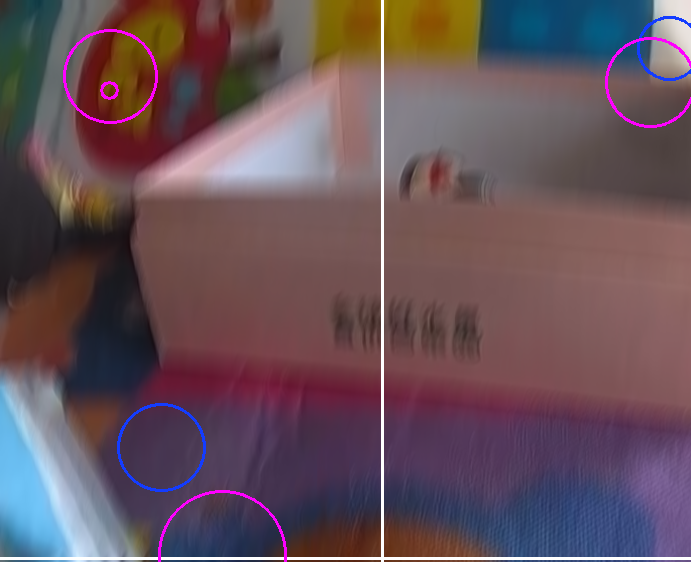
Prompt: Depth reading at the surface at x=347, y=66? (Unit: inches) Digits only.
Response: 15.7

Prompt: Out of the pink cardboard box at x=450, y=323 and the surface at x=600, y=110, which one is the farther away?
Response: surface at x=600, y=110

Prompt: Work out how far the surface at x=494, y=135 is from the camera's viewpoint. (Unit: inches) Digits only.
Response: 15.2

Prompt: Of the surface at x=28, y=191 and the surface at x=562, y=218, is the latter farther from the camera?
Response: no

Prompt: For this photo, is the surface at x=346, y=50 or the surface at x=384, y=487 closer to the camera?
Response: surface at x=384, y=487

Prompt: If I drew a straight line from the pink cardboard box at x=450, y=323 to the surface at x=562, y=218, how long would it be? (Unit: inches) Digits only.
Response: 1.9

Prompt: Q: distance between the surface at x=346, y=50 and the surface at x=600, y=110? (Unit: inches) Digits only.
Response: 6.2

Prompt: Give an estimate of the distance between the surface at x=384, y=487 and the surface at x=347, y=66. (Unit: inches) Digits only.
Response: 10.3

